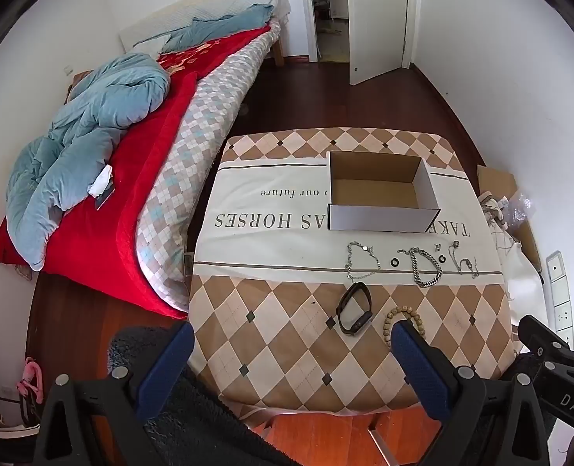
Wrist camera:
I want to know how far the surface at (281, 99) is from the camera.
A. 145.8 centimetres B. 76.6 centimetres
A

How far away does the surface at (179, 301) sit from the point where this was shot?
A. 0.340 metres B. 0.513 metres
B

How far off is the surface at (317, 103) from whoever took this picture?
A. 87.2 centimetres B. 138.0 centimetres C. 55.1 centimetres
B

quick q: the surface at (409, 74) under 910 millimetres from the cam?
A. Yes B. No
B

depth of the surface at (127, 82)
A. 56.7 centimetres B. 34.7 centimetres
A

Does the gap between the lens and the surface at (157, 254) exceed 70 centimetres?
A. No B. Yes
A

